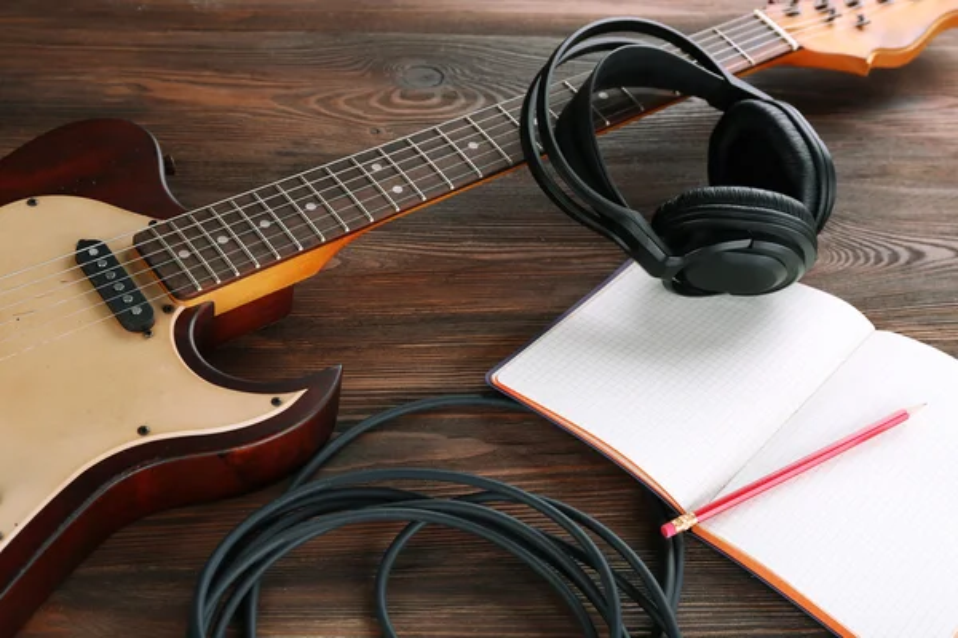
1. How wide does the hand have to open to take the pink pencil at column 786, row 474?
Probably around 0.007 metres.
2. Find the distance between the headphone ear cup at column 738, row 222 and the pink pencil at column 786, row 474.
Around 0.151 metres.
3. Quick question, how long is the headphones?
Probably 0.200 metres.
4. Find the distance between the headphones and the camera.
Close to 1.054 metres.
5. Tell me how far into the scene the notebook page at column 684, row 374 sits, measured from the camera.
Roughly 1.016 metres from the viewpoint.
6. Give the depth of the headphone ear cup at column 738, row 222 relative to the camera.
It's roughly 0.954 metres from the lens.
7. From where this photo was taken, how far away is the pink pencil at column 786, row 474?
Maybe 0.961 metres.
8. Across, is the notebook page at column 684, row 374 bigger than 0.2 metres? Return a boolean.
false
